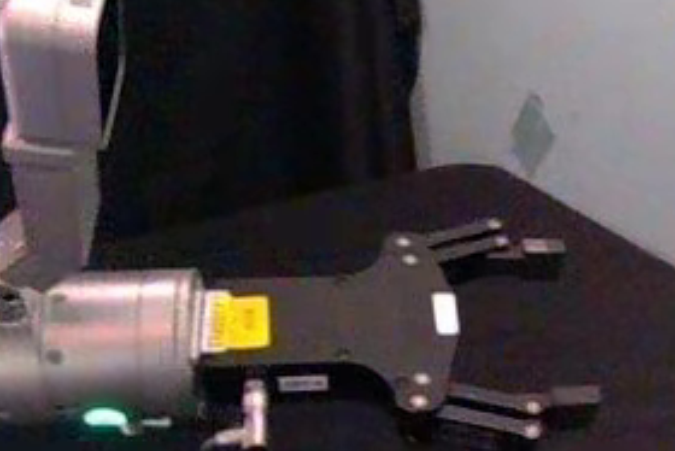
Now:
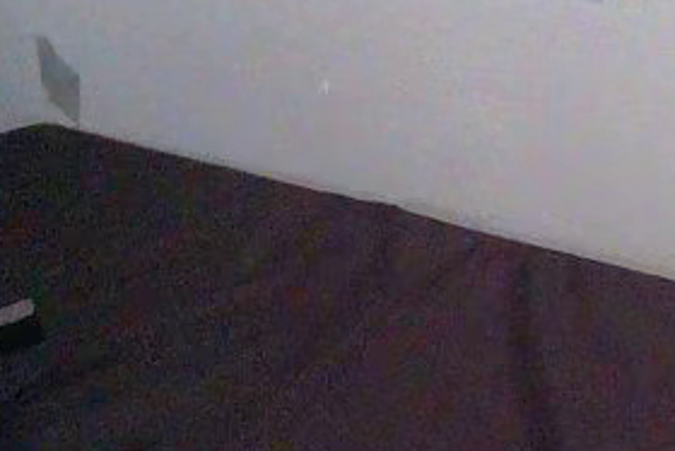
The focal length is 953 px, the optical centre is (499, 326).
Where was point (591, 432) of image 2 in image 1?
out of view
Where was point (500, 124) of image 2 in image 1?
out of view
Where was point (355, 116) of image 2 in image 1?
out of view
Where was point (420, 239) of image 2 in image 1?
out of view
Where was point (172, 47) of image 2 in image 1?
out of view
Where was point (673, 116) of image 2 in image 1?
out of view
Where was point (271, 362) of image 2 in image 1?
out of view
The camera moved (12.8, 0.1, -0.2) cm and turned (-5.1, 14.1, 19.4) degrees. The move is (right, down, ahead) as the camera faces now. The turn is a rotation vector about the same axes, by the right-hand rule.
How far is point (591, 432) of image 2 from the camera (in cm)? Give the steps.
Same point in image 1: out of view, so can't triangulate
Estimated depth: about 40.4 cm
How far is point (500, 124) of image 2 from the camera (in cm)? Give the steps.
Same point in image 1: out of view, so can't triangulate
Estimated depth: about 50.0 cm
